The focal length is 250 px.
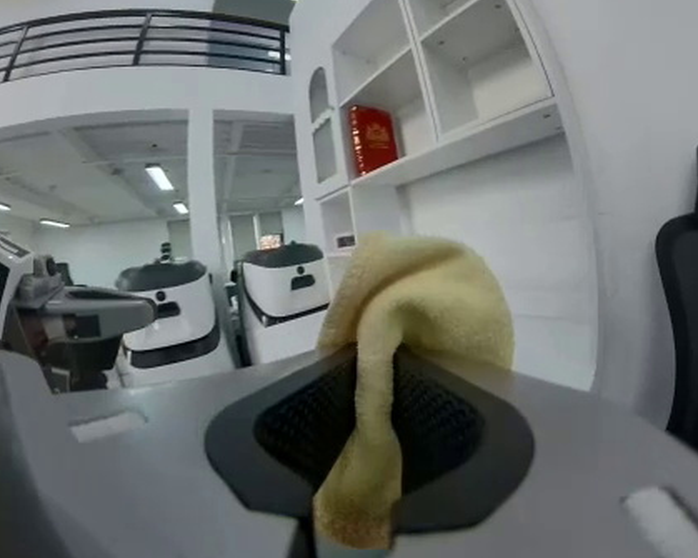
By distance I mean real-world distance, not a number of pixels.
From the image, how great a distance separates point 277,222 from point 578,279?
15.850ft

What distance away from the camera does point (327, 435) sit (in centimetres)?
9.7

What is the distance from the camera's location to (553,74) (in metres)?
0.27

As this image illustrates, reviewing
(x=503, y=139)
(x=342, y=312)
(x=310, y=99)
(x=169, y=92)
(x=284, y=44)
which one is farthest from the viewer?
(x=284, y=44)

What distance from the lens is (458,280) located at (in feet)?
0.34

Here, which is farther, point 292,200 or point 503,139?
point 292,200

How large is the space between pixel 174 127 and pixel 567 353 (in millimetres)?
3196

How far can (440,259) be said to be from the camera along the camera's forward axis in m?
0.11

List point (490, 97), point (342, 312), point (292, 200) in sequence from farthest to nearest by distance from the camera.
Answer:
point (292, 200) → point (490, 97) → point (342, 312)

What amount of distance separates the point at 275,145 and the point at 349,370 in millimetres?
3234

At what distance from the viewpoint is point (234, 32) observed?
5.718 ft

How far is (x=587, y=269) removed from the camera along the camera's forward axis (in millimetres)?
496

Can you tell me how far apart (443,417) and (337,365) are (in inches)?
1.63

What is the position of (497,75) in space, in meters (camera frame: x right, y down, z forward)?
(0.436, -0.595, 0.514)

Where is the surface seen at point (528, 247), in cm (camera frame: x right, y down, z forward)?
(52.5, -7.5, 62.5)

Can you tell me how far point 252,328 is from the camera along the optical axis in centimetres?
154.9

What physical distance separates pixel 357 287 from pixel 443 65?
761mm

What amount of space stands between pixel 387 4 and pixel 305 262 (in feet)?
4.47

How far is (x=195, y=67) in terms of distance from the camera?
1565 mm

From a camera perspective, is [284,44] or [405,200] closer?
[405,200]

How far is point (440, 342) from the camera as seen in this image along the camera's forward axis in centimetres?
10.3

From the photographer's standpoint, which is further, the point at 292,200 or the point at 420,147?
the point at 292,200

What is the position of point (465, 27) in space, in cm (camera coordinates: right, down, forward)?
(28.1, -62.6, 39.4)
